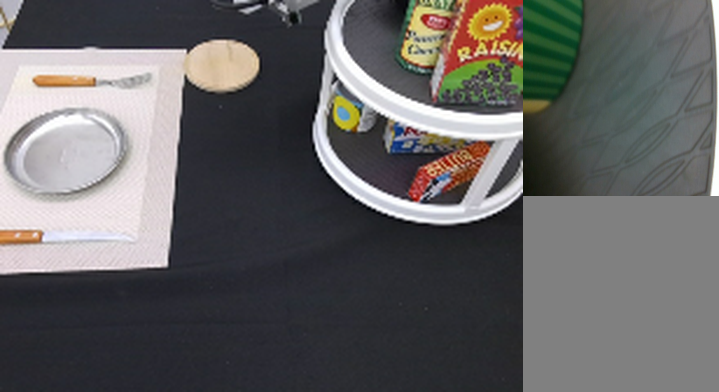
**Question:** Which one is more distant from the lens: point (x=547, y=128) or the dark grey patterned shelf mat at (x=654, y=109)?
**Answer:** Point (x=547, y=128)

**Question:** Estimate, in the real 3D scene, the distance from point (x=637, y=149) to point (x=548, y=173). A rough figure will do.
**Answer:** 2 in

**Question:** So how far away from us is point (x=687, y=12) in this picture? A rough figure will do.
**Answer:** 3 in

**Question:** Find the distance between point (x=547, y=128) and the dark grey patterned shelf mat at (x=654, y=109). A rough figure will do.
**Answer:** 2 in

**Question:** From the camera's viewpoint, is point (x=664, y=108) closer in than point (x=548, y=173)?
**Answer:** Yes

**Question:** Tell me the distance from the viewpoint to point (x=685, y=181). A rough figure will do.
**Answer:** 3 in

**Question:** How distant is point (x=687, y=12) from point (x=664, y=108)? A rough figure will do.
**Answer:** 1 in

